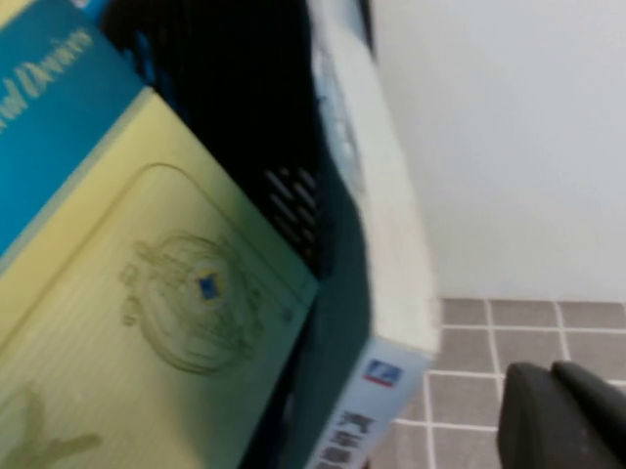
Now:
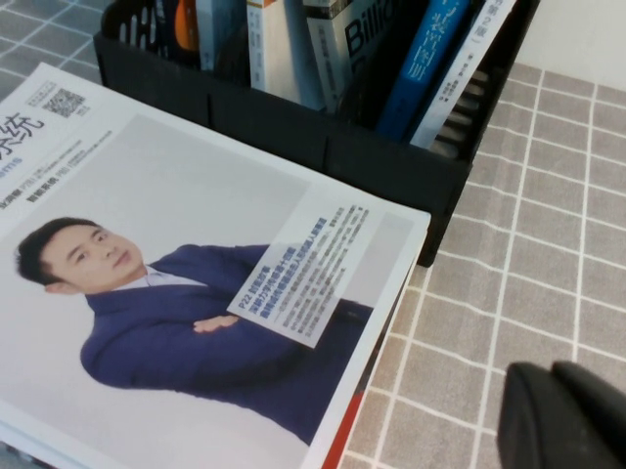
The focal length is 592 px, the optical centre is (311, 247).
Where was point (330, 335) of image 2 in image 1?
out of view
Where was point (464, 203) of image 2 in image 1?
out of view
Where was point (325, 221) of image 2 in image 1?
out of view
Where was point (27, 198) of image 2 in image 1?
out of view
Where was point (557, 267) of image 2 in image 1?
out of view
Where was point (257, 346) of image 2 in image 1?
out of view
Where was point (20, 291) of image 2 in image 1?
out of view
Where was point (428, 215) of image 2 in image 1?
out of view
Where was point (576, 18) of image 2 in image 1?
[435, 246]
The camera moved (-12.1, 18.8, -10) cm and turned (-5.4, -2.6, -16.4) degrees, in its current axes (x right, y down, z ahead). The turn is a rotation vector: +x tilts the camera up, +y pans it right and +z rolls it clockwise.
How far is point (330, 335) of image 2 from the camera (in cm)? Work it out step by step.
In image 1: out of view, so can't triangulate
Estimated depth ≈ 31.2 cm
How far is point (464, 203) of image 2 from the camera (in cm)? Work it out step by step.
In image 1: out of view, so can't triangulate
Estimated depth ≈ 44.3 cm
